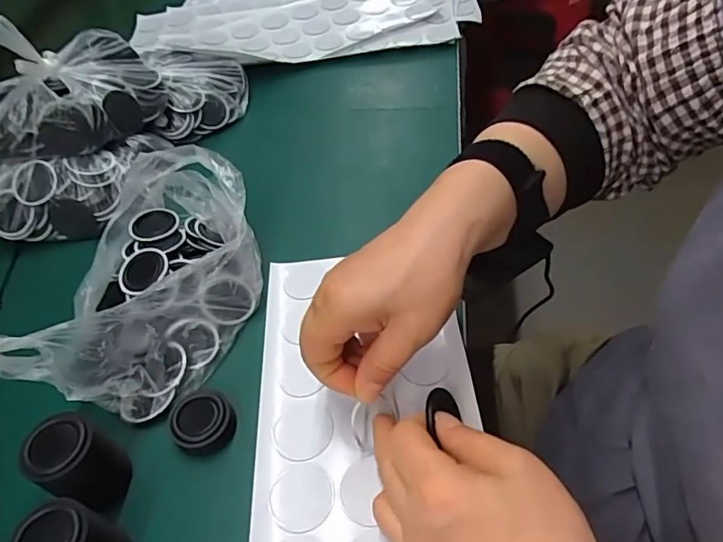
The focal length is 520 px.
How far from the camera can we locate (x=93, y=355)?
0.303 metres

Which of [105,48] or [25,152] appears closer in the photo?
[25,152]

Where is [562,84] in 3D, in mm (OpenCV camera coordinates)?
(120, -111, 316)

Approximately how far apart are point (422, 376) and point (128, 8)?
44.17 inches

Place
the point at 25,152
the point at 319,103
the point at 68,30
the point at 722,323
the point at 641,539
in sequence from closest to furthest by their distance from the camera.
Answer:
the point at 722,323
the point at 641,539
the point at 25,152
the point at 319,103
the point at 68,30

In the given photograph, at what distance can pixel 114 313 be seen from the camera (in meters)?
0.324

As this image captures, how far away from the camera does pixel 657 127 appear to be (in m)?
0.308

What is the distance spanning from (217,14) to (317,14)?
13.6 cm

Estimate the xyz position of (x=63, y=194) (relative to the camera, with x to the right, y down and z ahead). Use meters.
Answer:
(-0.252, -0.064, 0.445)

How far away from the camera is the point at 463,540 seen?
22.1 cm

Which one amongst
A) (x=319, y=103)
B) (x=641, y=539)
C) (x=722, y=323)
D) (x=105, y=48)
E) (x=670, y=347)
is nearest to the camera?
(x=722, y=323)

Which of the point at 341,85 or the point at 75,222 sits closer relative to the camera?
the point at 75,222

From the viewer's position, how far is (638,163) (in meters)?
0.336

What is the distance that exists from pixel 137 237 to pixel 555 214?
1.034ft

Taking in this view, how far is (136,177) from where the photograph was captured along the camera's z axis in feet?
1.312

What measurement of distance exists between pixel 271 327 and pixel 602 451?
0.248 metres

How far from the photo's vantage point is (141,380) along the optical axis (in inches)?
13.65

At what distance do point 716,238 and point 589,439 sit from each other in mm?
179

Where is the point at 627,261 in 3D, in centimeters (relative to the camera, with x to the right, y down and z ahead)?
(25.3, -0.8, 49.7)

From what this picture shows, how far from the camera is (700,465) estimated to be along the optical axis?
0.807 feet

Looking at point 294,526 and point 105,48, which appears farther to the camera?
point 105,48

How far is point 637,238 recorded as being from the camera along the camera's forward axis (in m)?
0.493

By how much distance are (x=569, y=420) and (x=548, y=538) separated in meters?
0.208
